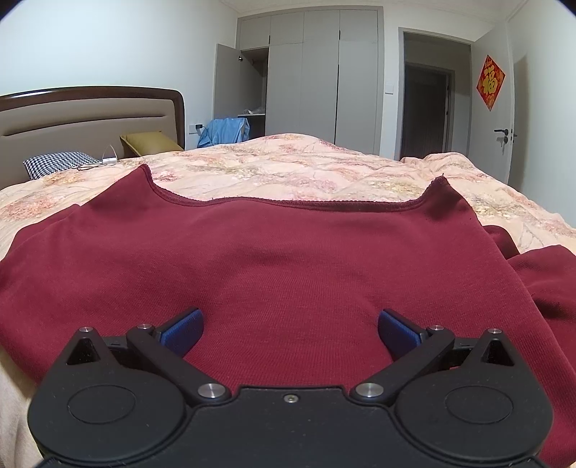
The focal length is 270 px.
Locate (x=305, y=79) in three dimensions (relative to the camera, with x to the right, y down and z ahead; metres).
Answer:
(0.151, -1.815, 2.499)

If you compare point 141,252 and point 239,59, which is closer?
point 141,252

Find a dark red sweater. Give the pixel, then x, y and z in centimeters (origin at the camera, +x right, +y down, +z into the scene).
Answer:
(288, 259), at (-0.2, 0.8, 18.9)

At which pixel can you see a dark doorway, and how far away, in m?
(425, 108), 3.391 m

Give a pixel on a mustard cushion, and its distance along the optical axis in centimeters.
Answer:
(151, 142), 153.6 centimeters

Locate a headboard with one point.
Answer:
(90, 108)

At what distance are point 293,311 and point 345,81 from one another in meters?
2.902

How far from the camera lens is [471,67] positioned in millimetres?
1858

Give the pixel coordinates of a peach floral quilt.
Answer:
(288, 162)

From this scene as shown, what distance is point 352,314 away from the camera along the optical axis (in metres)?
0.142

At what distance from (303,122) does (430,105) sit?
7.484 ft

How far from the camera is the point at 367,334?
0.129m

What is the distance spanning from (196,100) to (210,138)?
0.448 metres

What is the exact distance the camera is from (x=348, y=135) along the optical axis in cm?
259.3

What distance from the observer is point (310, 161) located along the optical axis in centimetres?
98.4

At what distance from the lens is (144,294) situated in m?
0.148

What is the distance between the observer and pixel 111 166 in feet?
2.362

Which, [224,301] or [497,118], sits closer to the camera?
[224,301]

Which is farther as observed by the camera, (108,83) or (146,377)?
(108,83)

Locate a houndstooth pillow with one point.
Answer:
(58,162)

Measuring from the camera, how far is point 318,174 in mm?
610

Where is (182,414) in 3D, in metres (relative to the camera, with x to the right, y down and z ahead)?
(-0.024, 0.037, 0.048)

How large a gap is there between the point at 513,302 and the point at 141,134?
2.006 m
